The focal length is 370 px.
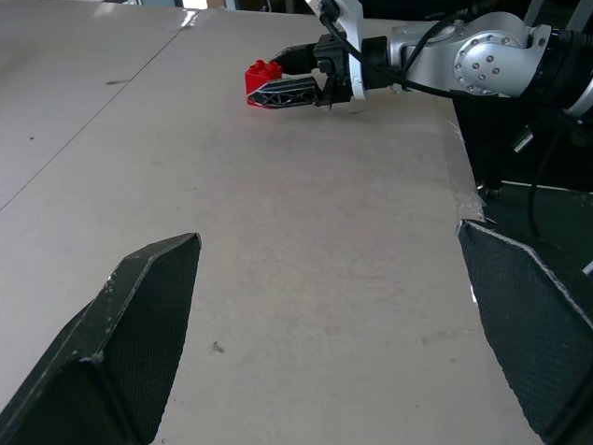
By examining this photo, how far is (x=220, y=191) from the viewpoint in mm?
312

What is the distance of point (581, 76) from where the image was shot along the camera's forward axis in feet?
0.925

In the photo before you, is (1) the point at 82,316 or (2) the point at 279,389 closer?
(1) the point at 82,316

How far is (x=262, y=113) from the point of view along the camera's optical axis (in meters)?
0.395

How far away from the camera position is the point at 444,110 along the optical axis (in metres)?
0.397

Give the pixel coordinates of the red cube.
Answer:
(263,79)

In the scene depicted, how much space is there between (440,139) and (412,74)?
2.95 inches

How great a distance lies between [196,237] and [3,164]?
35.0 centimetres

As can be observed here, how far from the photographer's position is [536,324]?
0.224 feet

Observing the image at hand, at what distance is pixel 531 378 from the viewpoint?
0.071 m

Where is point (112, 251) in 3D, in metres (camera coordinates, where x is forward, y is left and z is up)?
(0.267, 0.134, -0.021)

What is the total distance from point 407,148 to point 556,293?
1.007ft

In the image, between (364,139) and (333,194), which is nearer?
(333,194)

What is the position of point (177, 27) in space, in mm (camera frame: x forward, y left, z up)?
(570, 185, 305)

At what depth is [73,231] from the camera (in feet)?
0.921

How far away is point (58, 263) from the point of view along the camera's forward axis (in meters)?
0.260

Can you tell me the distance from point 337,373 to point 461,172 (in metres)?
0.214
